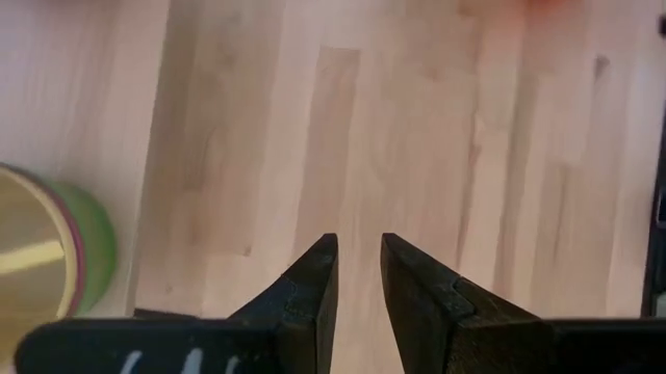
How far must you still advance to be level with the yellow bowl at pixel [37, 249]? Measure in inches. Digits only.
4

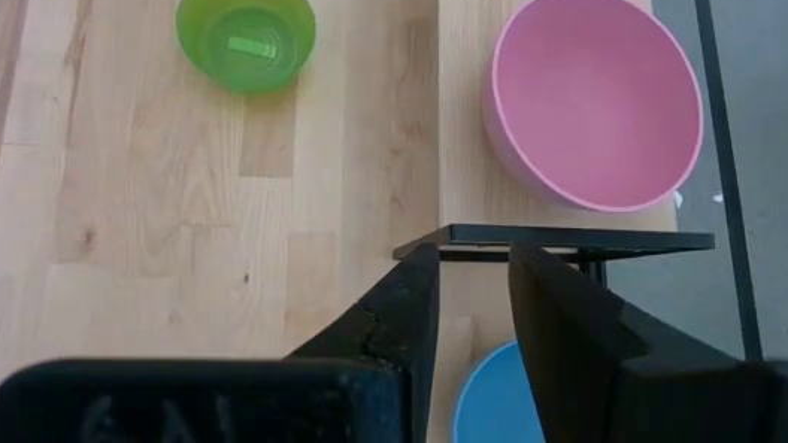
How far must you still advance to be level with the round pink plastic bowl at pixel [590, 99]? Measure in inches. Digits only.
10

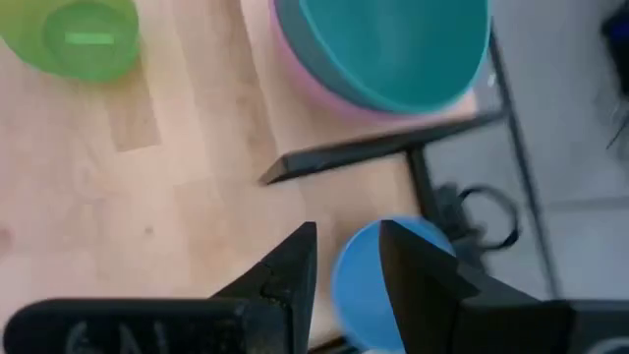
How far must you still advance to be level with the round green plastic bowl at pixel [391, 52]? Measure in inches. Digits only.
7

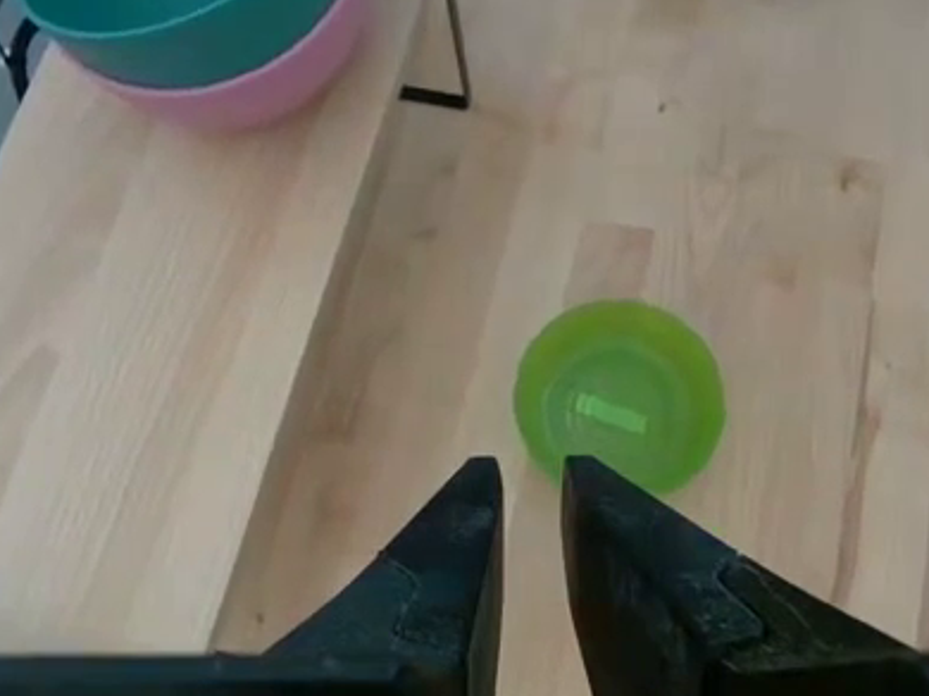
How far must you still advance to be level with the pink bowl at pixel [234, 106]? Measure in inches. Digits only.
10

